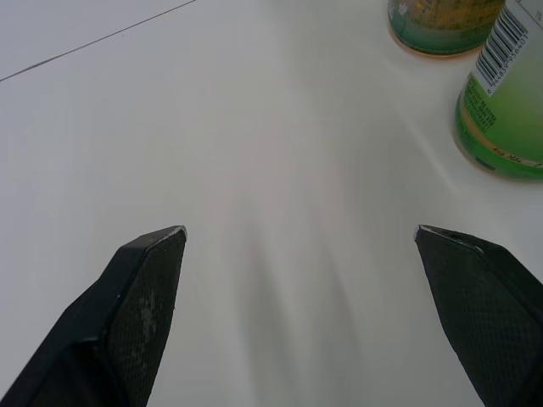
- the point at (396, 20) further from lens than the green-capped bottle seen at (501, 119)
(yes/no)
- yes
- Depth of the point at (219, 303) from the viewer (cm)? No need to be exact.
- The distance from the camera to the point at (219, 303) is 16 cm.
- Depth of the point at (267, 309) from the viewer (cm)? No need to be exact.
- The z-distance from the camera to the point at (267, 309) is 15 cm.
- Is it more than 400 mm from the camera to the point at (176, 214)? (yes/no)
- no
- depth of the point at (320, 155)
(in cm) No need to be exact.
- From where the picture was taken, the point at (320, 155) is about 18 cm away.
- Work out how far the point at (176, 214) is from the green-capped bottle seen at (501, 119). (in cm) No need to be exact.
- A straight line from the point at (176, 214) to the green-capped bottle seen at (501, 119) would be 16 cm long.
